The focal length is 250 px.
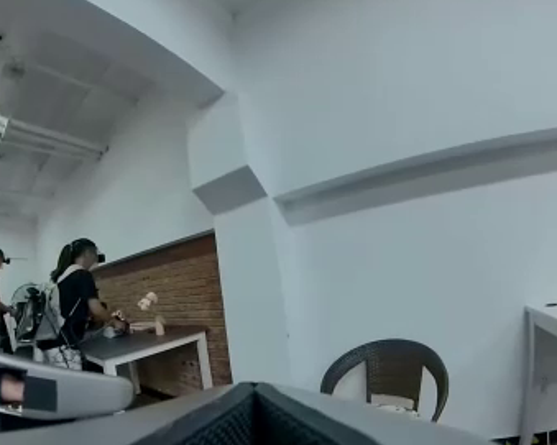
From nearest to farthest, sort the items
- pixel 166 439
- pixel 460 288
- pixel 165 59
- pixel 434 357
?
1. pixel 166 439
2. pixel 434 357
3. pixel 460 288
4. pixel 165 59

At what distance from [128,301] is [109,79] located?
2.286 m

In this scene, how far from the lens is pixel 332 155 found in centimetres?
123.4

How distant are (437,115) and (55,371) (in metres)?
1.386

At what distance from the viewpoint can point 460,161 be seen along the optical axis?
42.88 inches

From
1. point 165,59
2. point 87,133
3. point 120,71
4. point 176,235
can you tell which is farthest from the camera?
point 87,133

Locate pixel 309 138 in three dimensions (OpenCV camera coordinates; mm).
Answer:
(166, -442, 1304)

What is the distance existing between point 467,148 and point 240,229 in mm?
1204

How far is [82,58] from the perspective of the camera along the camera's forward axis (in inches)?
67.41

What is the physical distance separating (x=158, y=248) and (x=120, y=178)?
1019 mm

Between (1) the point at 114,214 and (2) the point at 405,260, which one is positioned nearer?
(2) the point at 405,260

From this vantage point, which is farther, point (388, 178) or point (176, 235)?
point (176, 235)

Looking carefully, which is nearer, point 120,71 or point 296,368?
point 296,368

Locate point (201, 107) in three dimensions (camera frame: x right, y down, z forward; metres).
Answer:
(-0.469, -0.735, 1.479)

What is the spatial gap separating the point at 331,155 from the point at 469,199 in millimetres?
695

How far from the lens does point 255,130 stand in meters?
1.404

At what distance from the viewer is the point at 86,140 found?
244.7 centimetres

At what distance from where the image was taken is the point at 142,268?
83.72 inches

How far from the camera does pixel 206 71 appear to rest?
4.210 ft

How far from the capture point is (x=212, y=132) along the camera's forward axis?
1.396 m

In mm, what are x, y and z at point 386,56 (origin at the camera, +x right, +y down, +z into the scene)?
(571, -876, 1171)

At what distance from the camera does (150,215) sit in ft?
6.374

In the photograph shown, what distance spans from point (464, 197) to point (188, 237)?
1666 millimetres
